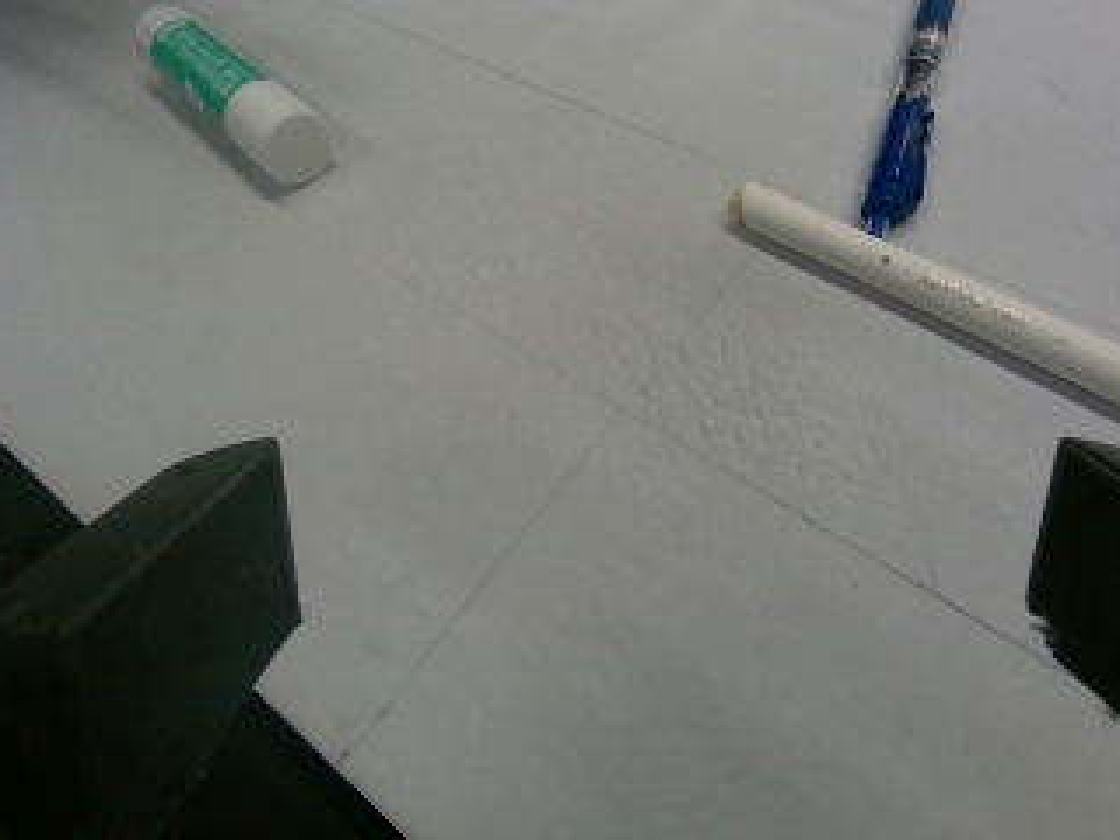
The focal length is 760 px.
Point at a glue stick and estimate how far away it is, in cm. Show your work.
Position in the image: (274, 127)
Opposite edges: (212, 114), (255, 68)
Size in pixels = sqrt((255 - 212)**2 + (114 - 68)**2) = 63 px
Real size ~ 2.1 cm
Distance = focal length * real size / size in pixels = 760 * 2.1 / 63 = 25.3 cm
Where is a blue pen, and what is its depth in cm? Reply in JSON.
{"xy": [897, 180], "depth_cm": 22.5}
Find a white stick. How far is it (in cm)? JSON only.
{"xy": [1030, 334], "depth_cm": 19.7}
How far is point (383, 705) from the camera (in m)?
0.174
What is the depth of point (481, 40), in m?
0.290
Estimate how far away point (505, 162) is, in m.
0.256
